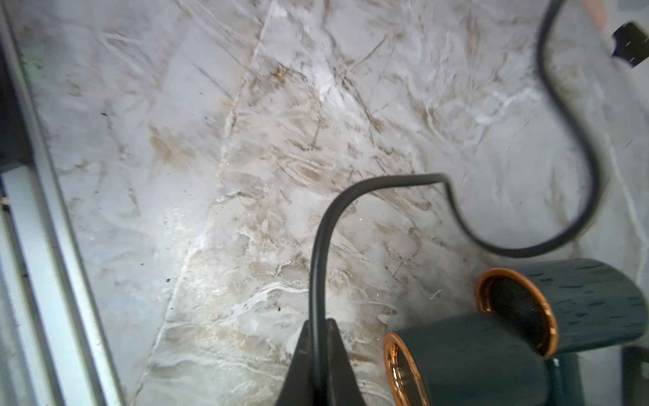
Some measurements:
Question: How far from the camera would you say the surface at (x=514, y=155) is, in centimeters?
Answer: It's 28 cm away.

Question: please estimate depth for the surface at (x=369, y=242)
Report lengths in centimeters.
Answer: The surface at (x=369, y=242) sits about 25 cm away.

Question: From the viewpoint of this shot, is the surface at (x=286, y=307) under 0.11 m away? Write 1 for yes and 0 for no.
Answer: 0

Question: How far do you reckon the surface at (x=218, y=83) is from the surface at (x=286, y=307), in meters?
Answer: Looks like 0.24 m.

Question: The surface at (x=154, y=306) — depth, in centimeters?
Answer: Estimated at 22 cm.

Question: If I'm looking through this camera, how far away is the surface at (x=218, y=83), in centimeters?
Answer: Depth: 26 cm.

